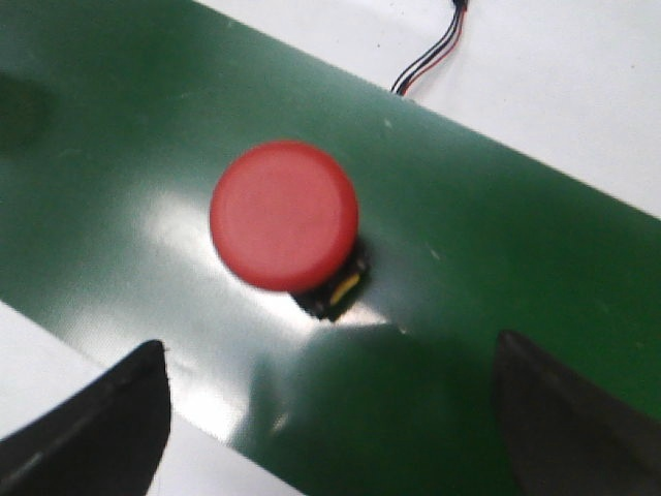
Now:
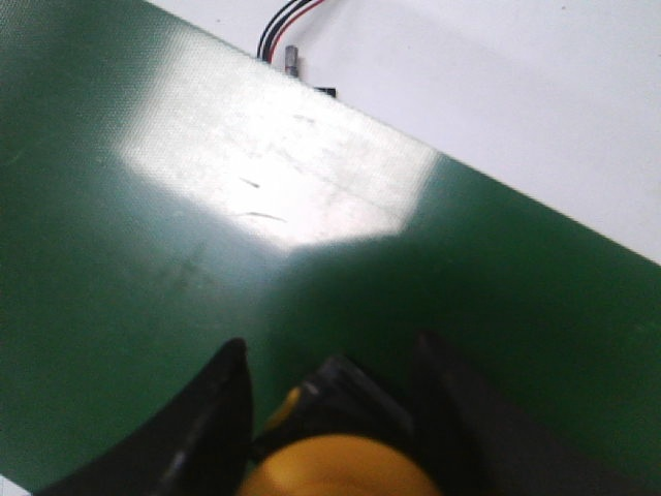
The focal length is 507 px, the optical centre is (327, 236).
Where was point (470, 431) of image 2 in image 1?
on the gripper
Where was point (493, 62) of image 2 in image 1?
[577, 110]
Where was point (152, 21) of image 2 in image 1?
[333, 78]
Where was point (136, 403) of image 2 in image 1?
[327, 371]
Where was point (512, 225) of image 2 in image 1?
[629, 229]
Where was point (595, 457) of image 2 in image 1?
out of view
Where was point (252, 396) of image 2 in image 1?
on the gripper
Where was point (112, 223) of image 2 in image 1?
hidden
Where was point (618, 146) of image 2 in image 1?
out of view
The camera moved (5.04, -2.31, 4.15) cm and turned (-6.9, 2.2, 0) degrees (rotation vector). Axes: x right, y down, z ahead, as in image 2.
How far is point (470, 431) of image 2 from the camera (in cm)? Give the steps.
Same point in image 1: it moves with the camera, so can't triangulate
Depth ≈ 7.8 cm
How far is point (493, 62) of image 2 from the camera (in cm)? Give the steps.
Same point in image 1: (577, 110)
Lens distortion: small
Corrected for the turn = (577, 110) rotated by (6.9, -2.2, 0) degrees = (562, 46)
Disparity in x = 562 − 493 = 69 px
Pixels from centre = 562 − 327 = 235 px
Depth = (focal length × move right − pixels from centre × move ahead) / disparity = (507 × 5.04 − 235 × 4.15) / 69 = (2555.28 − 975.25) / 69 = 1580.03 / 69 = 22.9 cm
